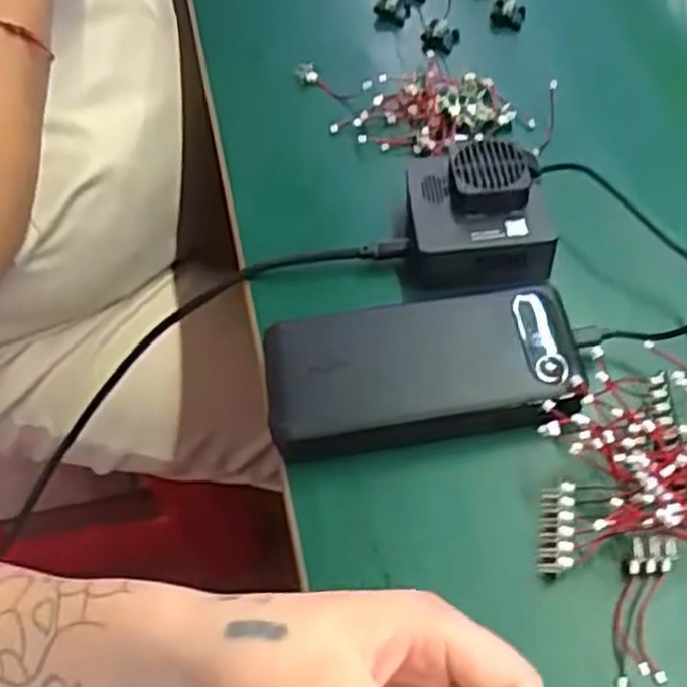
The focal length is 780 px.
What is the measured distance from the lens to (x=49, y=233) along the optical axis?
0.565 meters

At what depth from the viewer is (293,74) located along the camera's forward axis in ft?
1.799

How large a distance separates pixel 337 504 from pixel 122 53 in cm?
37.5

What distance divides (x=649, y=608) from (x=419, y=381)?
150 millimetres

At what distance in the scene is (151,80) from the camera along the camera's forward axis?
2.010 feet

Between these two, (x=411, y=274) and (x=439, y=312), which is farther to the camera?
(x=411, y=274)

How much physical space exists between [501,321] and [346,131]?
0.200 m

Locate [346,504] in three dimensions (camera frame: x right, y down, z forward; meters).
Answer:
(0.003, 0.084, 0.401)

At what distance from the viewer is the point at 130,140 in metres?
0.594

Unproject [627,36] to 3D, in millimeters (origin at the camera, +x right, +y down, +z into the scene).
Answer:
(241, -255, 656)

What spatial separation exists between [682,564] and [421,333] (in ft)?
0.553

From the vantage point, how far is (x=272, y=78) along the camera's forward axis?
57.2 centimetres

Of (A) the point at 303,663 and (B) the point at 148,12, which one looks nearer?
(A) the point at 303,663

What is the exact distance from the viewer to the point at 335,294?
0.474 metres

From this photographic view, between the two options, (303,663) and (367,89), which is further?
(367,89)

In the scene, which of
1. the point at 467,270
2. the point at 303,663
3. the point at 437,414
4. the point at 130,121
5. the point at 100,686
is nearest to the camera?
the point at 303,663

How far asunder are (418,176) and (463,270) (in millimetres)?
62

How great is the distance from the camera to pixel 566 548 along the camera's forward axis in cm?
33.4

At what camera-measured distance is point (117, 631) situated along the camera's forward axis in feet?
0.931

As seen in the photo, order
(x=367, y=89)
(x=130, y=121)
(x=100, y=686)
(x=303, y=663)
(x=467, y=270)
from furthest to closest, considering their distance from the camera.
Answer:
(x=130, y=121) → (x=367, y=89) → (x=467, y=270) → (x=100, y=686) → (x=303, y=663)

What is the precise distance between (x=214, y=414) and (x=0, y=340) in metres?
0.158

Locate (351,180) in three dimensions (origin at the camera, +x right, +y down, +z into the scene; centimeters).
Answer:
(0.8, -10.5, 53.3)

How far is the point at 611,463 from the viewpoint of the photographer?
1.109 feet
